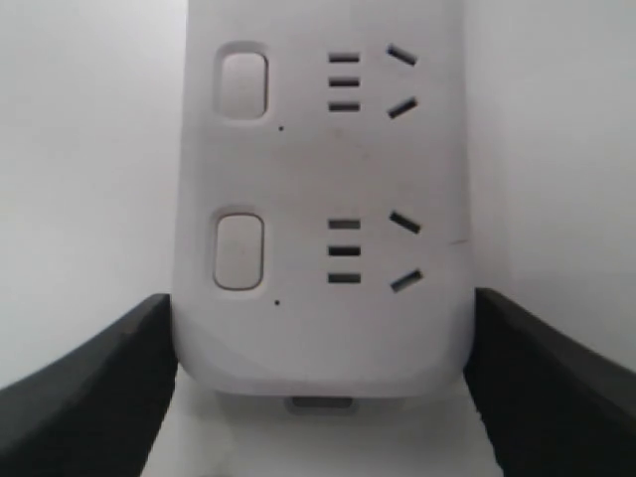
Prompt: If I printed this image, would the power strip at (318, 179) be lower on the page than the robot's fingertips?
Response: no

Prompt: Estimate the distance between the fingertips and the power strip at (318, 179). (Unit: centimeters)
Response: 4.1 cm

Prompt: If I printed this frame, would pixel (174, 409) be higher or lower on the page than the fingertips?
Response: lower

